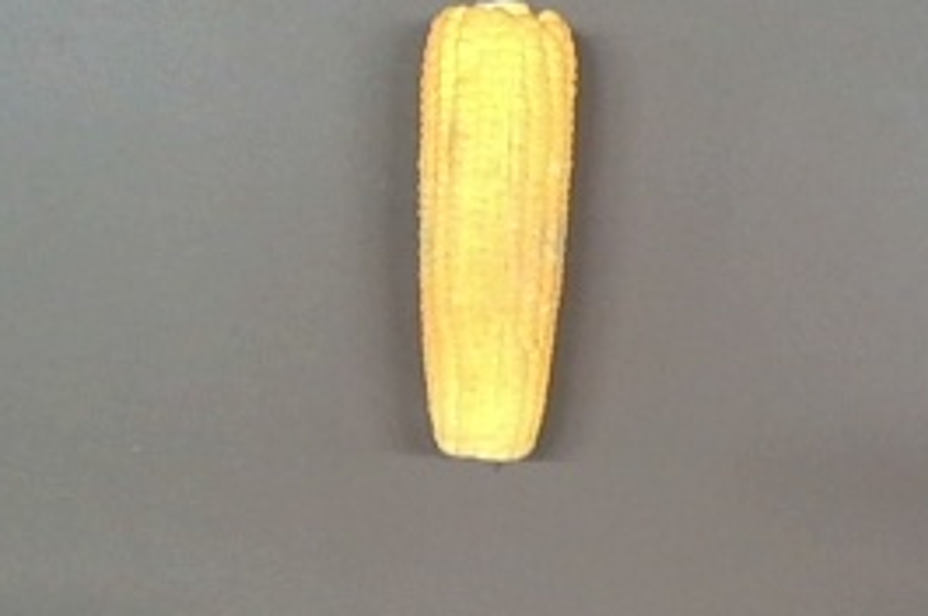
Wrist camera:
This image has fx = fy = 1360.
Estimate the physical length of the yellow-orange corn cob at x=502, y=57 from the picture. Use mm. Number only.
152
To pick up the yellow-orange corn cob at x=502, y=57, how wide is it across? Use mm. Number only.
48
